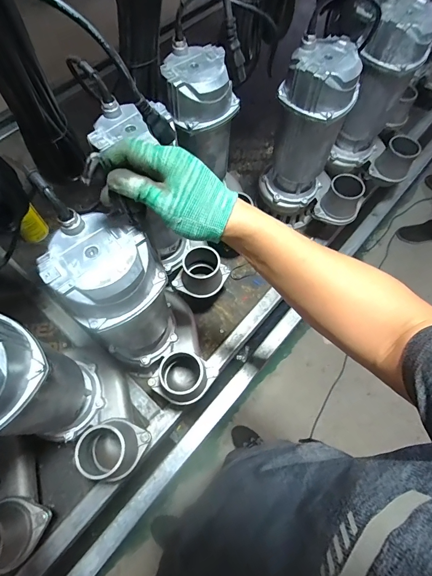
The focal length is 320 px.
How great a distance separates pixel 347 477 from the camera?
281mm

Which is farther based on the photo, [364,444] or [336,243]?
[364,444]

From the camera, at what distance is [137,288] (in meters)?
0.373

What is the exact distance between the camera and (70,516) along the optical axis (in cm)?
57.5

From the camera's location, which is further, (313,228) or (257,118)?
(257,118)

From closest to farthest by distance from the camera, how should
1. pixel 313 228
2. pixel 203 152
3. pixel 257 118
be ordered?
pixel 203 152 → pixel 313 228 → pixel 257 118

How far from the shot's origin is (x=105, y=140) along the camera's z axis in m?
0.428

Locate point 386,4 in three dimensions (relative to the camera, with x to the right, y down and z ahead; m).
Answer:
(0.324, -0.537, 0.603)

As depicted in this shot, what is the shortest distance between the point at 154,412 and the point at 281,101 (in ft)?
2.107

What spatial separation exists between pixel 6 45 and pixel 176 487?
1.414 meters

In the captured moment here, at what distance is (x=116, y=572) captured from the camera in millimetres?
1198

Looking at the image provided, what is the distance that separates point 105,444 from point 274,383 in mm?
1012

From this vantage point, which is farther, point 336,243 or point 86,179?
point 336,243

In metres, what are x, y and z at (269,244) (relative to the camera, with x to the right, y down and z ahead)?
(0.056, -0.045, 0.331)

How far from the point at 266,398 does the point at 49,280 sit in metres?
1.270

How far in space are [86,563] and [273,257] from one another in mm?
621

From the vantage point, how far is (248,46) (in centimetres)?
57.2

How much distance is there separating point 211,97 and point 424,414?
1.696 ft

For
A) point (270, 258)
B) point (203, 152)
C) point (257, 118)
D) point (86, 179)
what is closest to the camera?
point (86, 179)

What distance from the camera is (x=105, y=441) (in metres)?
0.559

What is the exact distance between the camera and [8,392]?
331mm

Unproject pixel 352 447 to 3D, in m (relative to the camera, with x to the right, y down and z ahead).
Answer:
(0.593, 0.694, 1.386)

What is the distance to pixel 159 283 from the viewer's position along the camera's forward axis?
1.337 ft
